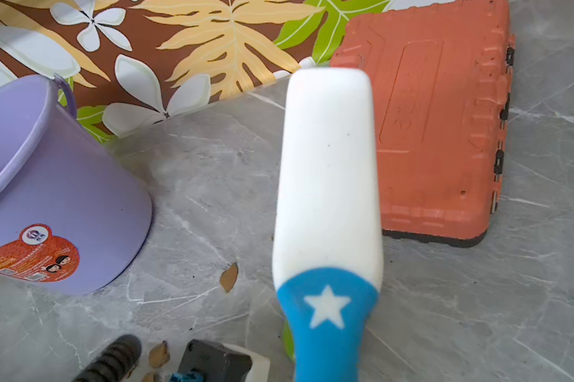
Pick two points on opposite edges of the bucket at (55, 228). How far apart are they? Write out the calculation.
Physical size ≈ 19.9 cm
Edges: (2, 274), (40, 76)
Apparent size = √((40 − 2)² + (274 − 76)²) = 202 px
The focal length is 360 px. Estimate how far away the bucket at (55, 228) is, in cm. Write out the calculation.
Distance from the camera = focal length × physical size ÷ apparent size = 360 × 19.9 ÷ 202 = 35.5 cm
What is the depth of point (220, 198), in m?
0.463
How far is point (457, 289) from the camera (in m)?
0.307
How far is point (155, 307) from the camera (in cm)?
41.2
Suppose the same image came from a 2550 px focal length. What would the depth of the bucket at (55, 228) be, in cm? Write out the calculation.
Distance from the camera = focal length × physical size ÷ apparent size = 2550 × 19.9 ÷ 202 = 251.2 cm
